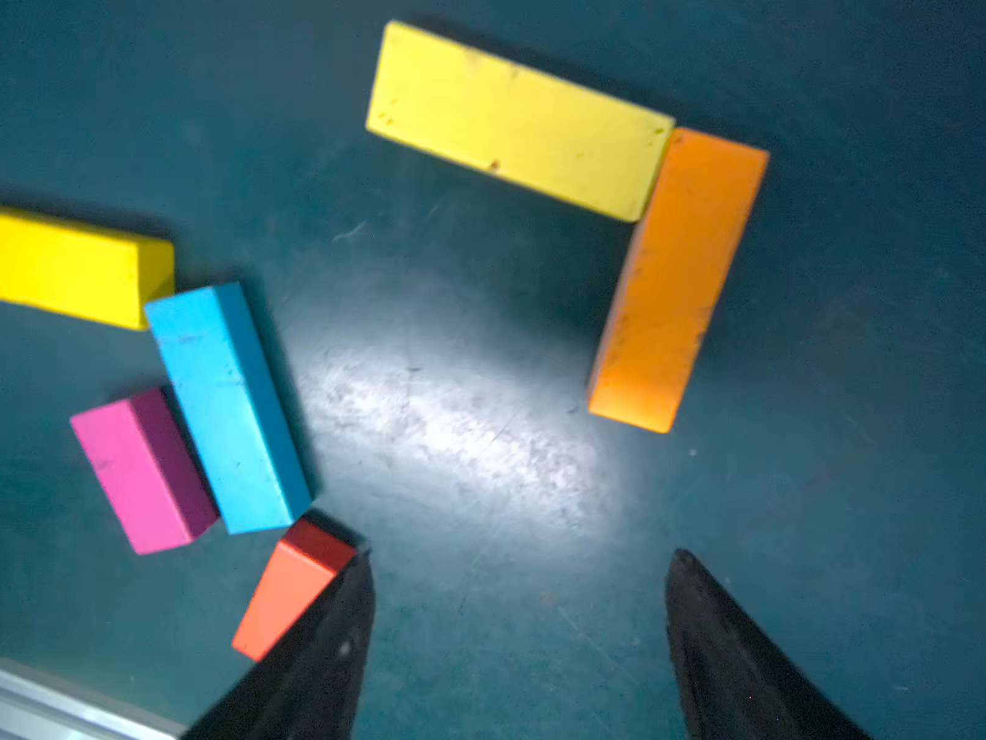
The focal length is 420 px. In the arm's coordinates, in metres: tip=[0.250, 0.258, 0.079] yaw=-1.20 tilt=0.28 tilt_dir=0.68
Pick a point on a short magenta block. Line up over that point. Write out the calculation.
Short magenta block: pixel (136, 473)
Going straight down, the gripper lands at: (527, 457)
Error right in the picture ≈ -0.155 m
Error up in the picture ≈ -0.009 m
Picture right, in the arm's axes = (cos(yaw), sin(yaw)) = (cos(-1.20), sin(-1.20)) = (0.362, -0.932)
Picture up, in the arm's axes = (-sin(yaw), cos(yaw)) = (0.932, 0.362)
Move = error right · picture right + error up · picture up = -0.155 · (0.362, -0.932) + (-0.009) · (0.932, 0.362) = (-0.064, 0.141) m
Goal = tip + move = (0.250, 0.258) + (-0.064, 0.141) = (0.186, 0.399) m
Length of the move = √((-0.064)² + 0.141²) = 0.155 m
Lined up before moving (within 0.02 m)? 0.155 ≥ 0.02, so no
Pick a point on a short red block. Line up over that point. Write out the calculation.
Short red block: pixel (286, 594)
Going straight down, the gripper lands at: (527, 457)
Error right in the picture ≈ -0.099 m
Error up in the picture ≈ -0.056 m
Picture right, in the arm's axes = (cos(yaw), sin(yaw)) = (cos(-1.20), sin(-1.20)) = (0.362, -0.932)
Picture up, in the arm's axes = (-sin(yaw), cos(yaw)) = (0.932, 0.362)
Move = error right · picture right + error up · picture up = -0.099 · (0.362, -0.932) + (-0.056) · (0.932, 0.362) = (-0.088, 0.072) m
Goal = tip + move = (0.250, 0.258) + (-0.088, 0.072) = (0.162, 0.330) m
Length of the move = √((-0.088)² + 0.072²) = 0.114 m
Lined up before moving (within 0.02 m)? 0.114 ≥ 0.02, so no
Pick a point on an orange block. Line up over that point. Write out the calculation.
Orange block: pixel (676, 281)
Going straight down, the gripper lands at: (527, 457)
Error right in the picture ≈ 0.047 m
Error up in the picture ≈ 0.064 m
Picture right, in the arm's axes = (cos(yaw), sin(yaw)) = (cos(-1.20), sin(-1.20)) = (0.362, -0.932)
Picture up, in the arm's axes = (-sin(yaw), cos(yaw)) = (0.932, 0.362)
Move = error right · picture right + error up · picture up = 0.047 · (0.362, -0.932) + 0.064 · (0.932, 0.362) = (0.077, -0.021) m
Goal = tip + move = (0.250, 0.258) + (0.077, -0.021) = (0.327, 0.237) m
Length of the move = √(0.077² + (-0.021)²) = 0.080 m
Lined up before moving (within 0.02 m)? 0.080 ≥ 0.02, so no
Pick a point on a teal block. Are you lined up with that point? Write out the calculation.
Teal block: pixel (226, 410)
Going straight down, the gripper lands at: (527, 457)
Error right in the picture ≈ -0.112 m
Error up in the picture ≈ 0.019 m
Picture right, in the arm's axes = (cos(yaw), sin(yaw)) = (cos(-1.20), sin(-1.20)) = (0.362, -0.932)
Picture up, in the arm's axes = (-sin(yaw), cos(yaw)) = (0.932, 0.362)
Move = error right · picture right + error up · picture up = -0.112 · (0.362, -0.932) + 0.019 · (0.932, 0.362) = (-0.023, 0.111) m
Goal = tip + move = (0.250, 0.258) + (-0.023, 0.111) = (0.227, 0.369) m
Length of the move = √((-0.023)² + 0.111²) = 0.113 m
Lined up (within 0.02 m)? 0.113 ≥ 0.02, so no
